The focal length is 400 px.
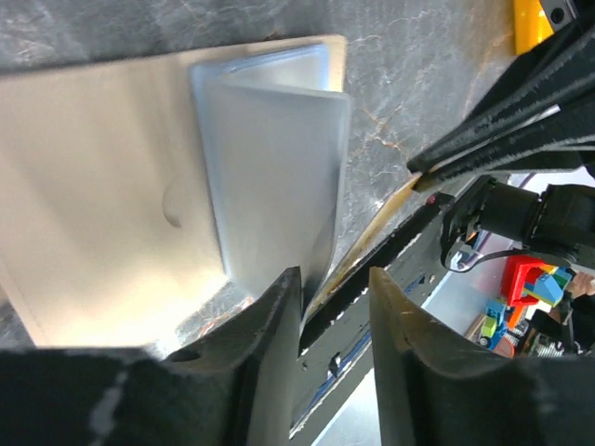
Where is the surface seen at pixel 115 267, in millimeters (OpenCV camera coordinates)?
(-68, 17, 159)

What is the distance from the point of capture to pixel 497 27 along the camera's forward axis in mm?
357

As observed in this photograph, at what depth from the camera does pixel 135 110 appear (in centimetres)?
14.3

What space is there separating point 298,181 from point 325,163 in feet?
0.046

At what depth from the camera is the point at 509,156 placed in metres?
0.116

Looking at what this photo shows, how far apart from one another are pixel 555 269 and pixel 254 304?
2.940 feet

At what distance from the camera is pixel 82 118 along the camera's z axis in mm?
133

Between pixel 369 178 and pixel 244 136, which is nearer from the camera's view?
pixel 244 136

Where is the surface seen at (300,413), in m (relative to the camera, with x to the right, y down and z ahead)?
(0.003, 0.148, 0.313)

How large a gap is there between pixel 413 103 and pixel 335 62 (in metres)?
0.102

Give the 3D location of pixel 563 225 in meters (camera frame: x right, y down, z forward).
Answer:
(0.281, 0.002, 0.397)

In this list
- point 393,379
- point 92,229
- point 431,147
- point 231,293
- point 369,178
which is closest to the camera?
point 393,379

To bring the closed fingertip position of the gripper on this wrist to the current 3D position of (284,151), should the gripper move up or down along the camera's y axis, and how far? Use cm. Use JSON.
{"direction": "up", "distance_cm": 4.4}

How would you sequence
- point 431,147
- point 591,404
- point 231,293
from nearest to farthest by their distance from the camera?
point 591,404 → point 431,147 → point 231,293

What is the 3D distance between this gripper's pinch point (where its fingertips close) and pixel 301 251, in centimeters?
1.5

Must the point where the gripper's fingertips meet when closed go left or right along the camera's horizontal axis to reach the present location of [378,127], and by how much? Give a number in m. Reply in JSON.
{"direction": "right", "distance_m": 0.040}

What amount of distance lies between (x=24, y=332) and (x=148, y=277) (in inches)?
1.71

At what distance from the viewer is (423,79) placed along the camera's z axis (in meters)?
0.285

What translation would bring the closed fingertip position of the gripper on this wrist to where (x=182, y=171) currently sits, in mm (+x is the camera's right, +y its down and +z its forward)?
(-59, -39, 17)

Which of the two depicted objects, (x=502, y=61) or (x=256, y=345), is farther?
(x=502, y=61)

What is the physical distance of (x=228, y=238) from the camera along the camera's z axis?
189 millimetres

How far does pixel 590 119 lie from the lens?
10.4cm

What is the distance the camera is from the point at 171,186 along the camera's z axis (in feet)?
0.539

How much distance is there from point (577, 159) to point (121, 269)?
0.184 metres

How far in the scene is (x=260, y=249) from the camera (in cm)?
17.3

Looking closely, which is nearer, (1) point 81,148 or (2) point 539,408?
(2) point 539,408

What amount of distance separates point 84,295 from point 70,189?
0.040 metres
